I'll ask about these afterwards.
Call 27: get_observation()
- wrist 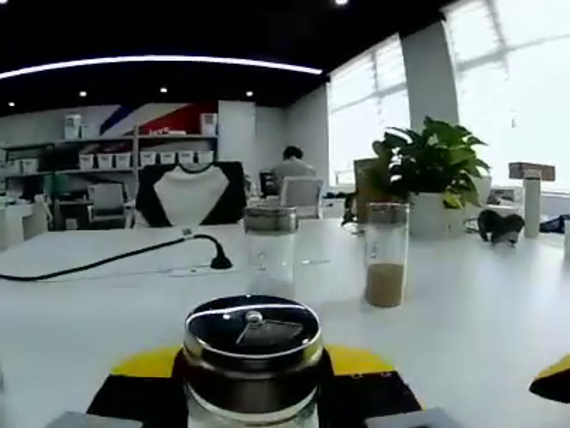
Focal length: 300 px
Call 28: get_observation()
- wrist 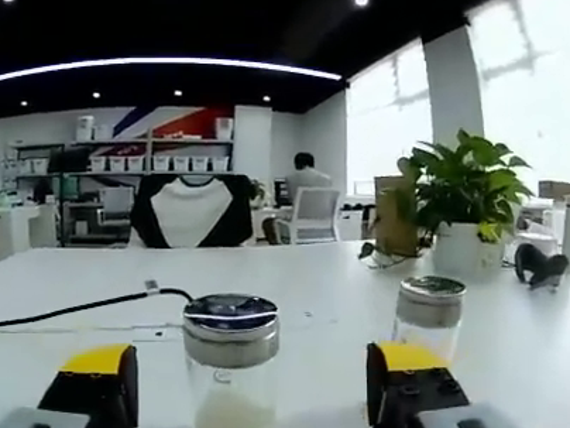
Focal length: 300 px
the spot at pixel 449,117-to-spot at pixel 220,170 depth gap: 241 cm
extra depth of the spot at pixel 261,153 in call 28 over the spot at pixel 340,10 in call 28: 240 cm
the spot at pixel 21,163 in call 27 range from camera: 349 cm
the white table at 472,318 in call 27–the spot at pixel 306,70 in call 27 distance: 418 cm
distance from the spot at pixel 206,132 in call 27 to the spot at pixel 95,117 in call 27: 209 cm
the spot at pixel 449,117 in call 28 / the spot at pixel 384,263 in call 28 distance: 222 cm
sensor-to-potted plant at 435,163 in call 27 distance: 79 cm
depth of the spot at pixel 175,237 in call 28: 101 cm
